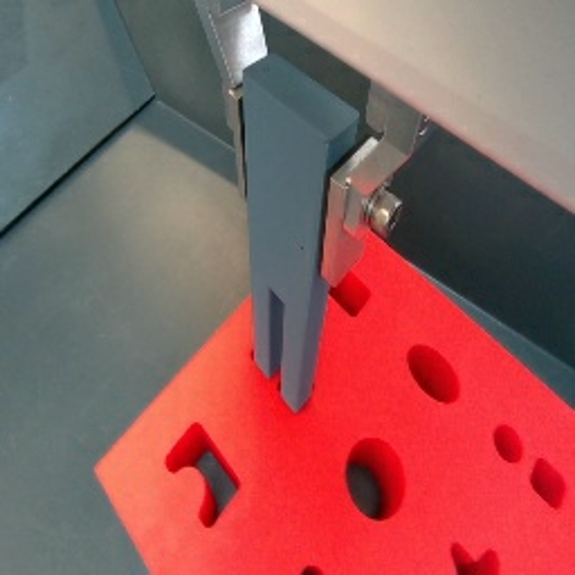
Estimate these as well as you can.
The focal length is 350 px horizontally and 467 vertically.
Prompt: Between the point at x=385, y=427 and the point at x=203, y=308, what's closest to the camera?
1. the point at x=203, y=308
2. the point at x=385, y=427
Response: 2

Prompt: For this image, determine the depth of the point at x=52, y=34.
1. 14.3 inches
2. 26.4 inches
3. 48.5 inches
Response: 1

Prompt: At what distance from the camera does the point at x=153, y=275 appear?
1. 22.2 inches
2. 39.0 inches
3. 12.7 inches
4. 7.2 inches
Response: 3

